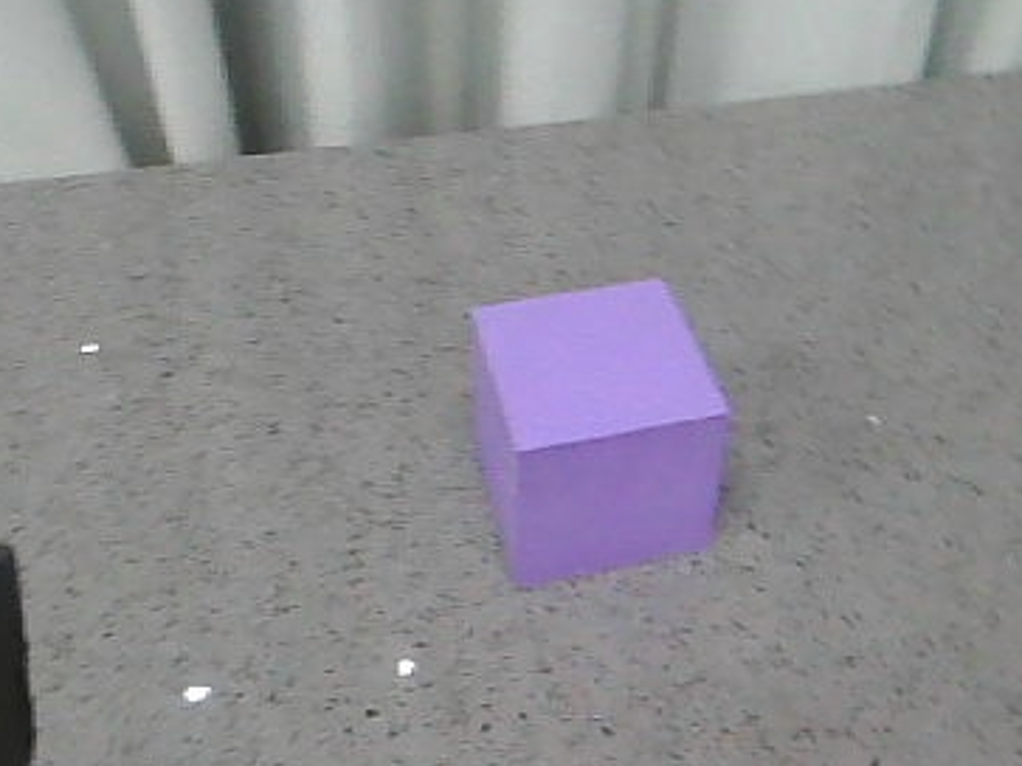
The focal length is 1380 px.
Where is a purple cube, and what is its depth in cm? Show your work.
Position in the image: (603, 415)
Edge pixels: (577, 294), (630, 561)
Size in pixels = sqrt((630 - 577)^2 + (561 - 294)^2) = 272 px
True size: about 8.0 cm
Distance from the camera = focal length * true size / size in pixels = 1380 * 8.0 / 272 = 40.6 cm
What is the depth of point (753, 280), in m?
0.513
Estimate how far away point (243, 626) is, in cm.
39.6
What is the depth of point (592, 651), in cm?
38.8
